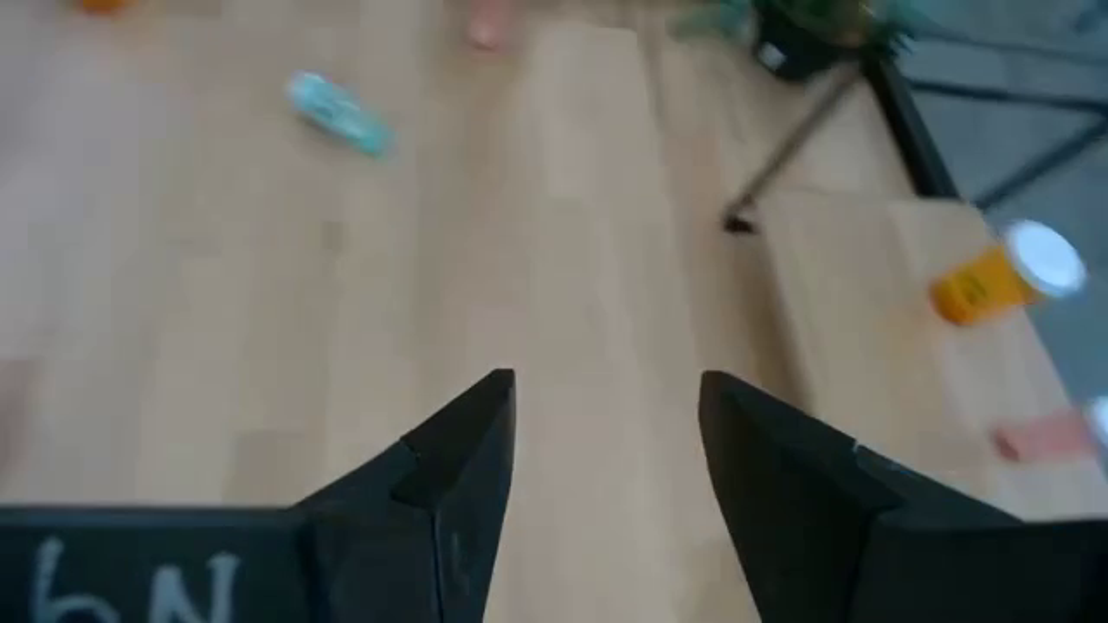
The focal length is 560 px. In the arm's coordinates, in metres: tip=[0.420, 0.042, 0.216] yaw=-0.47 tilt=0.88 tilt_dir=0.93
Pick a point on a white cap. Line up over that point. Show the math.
White cap: pixel (1048, 265)
Where the gripper would land: (492, 539)
Error right in the image ≈ 0.307 m
Error up in the image ≈ 0.142 m
Image right, in the arm's axes = (cos(yaw), sin(yaw)) = (cos(-0.47), sin(-0.47)) = (0.892, -0.453)
Image up, in the arm's axes = (-sin(yaw), cos(yaw)) = (0.453, 0.892)
Move = error right * image right + error up * image up = 0.307 * (0.892, -0.453) + 0.142 * (0.453, 0.892) = (0.338, -0.012) m
Goal = tip + move = (0.420, 0.042) + (0.338, -0.012) = (0.758, 0.030) m
Distance to move = sqrt(0.338^2 + (-0.012)^2) = 0.338 m
Lined up before the move (within 0.02 m)? 0.338 >= 0.02, so no
